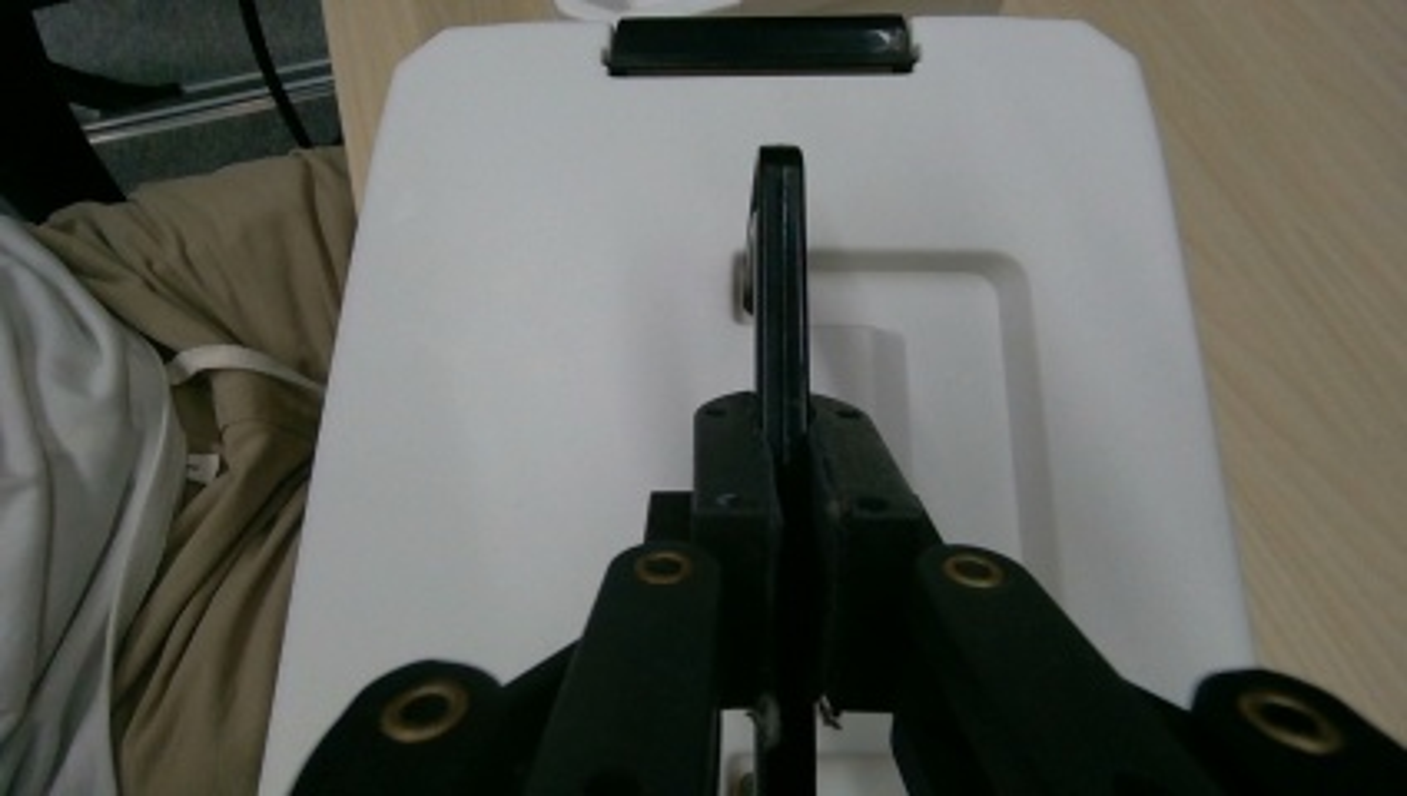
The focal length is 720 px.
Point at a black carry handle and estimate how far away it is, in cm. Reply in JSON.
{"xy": [705, 44], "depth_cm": 15.3}
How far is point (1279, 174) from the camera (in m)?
0.358
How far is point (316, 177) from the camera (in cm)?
44.7
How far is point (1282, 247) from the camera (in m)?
0.340
